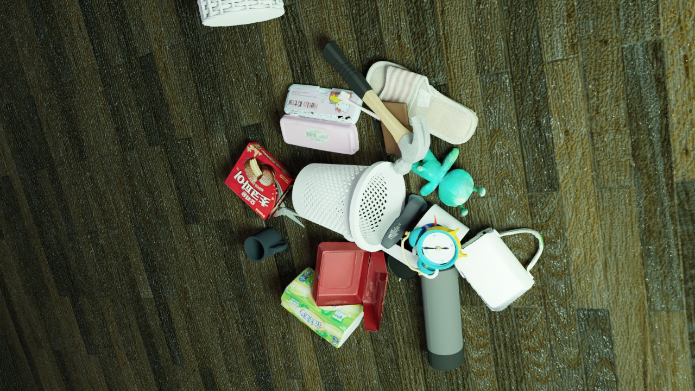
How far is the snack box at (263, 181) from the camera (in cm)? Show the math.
Edges: (237, 160), (283, 201)
Real size ≈ 16.0 cm
Apparent size = √((283 - 237)² + (201 - 160)²) = 62 px
Focal length ≈ 500 px
Depth = focal length × real size / apparent size = 500 × 16.0 / 62 = 129.0 cm
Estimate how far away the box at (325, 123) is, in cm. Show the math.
Edges: (280, 120), (357, 120)
Real size ≈ 18.1 cm
Apparent size = 357 - 280 = 77 px
Depth = focal length × real size / apparent size = 500 × 18.1 / 77 = 117.5 cm
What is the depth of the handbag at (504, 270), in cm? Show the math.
Edges: (456, 261), (537, 260)
Real size ≈ 17.1 cm
Apparent size = √((537 - 456)² + (261 - 260)²) = 81 px
Depth = focal length × real size / apparent size = 500 × 17.1 / 81 = 105.6 cm
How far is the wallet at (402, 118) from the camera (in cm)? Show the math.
Edges: (398, 102), (394, 154)
Real size ≈ 11.1 cm
Apparent size = √((398 - 394)² + (154 - 102)²) = 52 px
Depth = focal length × real size / apparent size = 500 × 11.1 / 52 = 106.7 cm
